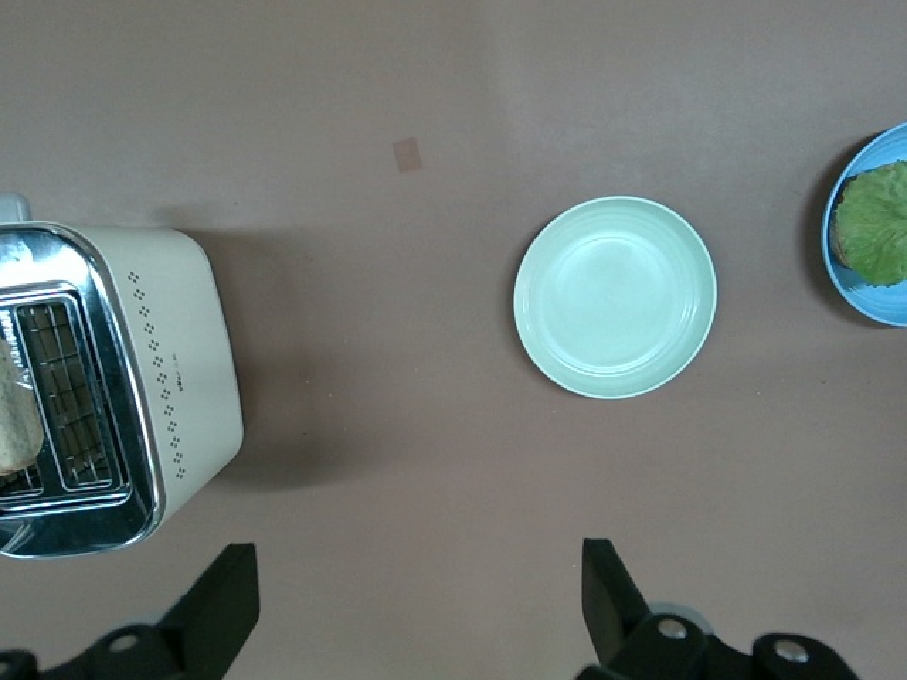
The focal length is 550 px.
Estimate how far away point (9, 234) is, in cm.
36.9
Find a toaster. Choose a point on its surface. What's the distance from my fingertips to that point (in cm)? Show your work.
Where the fingertips would meet: pixel (423, 553), depth ≈ 16.4 cm
Toaster: pixel (177, 383), depth ≈ 44.2 cm
Forward = object depth - fingertip depth = 44.2 - 16.4 = 27.8 cm
Right of the fingertips ≈ -21.6 cm
Down from the fingertips ≈ -3.2 cm
Total distance = sqrt(forward^2 + right^2 + down^2) = sqrt(27.8^2 + (-21.6)^2 + (-3.2)^2) = 35.4 cm
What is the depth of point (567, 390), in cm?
57.7
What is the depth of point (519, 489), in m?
0.598
